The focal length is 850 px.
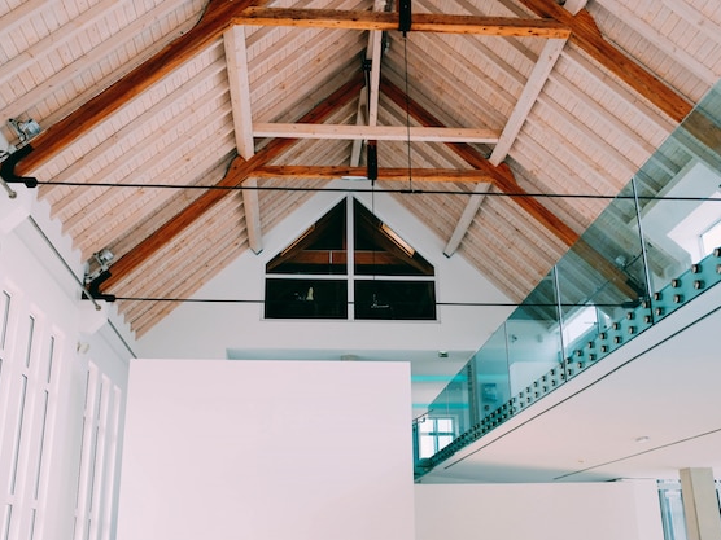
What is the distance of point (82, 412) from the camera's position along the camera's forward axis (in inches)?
474

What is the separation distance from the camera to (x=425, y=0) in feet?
38.1

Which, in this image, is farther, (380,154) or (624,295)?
(380,154)

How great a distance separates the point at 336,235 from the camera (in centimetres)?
1779

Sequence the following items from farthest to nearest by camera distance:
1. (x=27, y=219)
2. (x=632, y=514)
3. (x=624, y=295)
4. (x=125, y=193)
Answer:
(x=632, y=514)
(x=125, y=193)
(x=27, y=219)
(x=624, y=295)

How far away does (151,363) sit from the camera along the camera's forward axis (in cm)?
1070

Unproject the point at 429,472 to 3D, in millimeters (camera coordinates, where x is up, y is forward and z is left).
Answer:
(-3926, 16422, -1346)

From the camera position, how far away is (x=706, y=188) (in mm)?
5713

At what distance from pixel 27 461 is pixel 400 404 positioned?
451 cm

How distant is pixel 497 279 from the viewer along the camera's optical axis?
1712 centimetres

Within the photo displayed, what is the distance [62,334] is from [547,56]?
23.3ft

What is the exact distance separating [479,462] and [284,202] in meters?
6.24

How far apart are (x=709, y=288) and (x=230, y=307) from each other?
39.8 ft

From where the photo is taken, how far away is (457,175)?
534 inches

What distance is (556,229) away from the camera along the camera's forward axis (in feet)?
42.1

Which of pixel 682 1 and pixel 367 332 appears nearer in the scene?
pixel 682 1

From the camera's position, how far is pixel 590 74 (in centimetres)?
1006

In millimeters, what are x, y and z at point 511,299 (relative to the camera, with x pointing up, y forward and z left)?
(-610, 17331, -3091)

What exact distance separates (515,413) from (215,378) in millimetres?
3858

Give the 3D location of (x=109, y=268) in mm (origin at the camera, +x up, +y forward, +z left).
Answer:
(19, 12227, 3641)

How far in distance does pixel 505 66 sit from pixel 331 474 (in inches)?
227

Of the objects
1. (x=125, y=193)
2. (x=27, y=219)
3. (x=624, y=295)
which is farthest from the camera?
(x=125, y=193)

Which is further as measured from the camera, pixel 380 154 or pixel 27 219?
pixel 380 154
